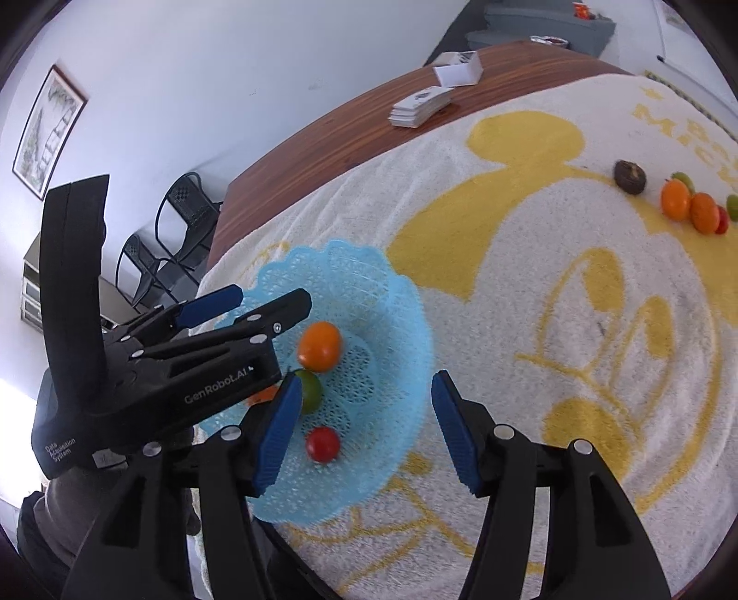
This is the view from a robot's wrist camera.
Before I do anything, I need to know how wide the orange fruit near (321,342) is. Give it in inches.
About 1.3 inches

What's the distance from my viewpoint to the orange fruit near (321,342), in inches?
About 8.4 inches

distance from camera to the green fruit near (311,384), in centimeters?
About 20.2 centimeters

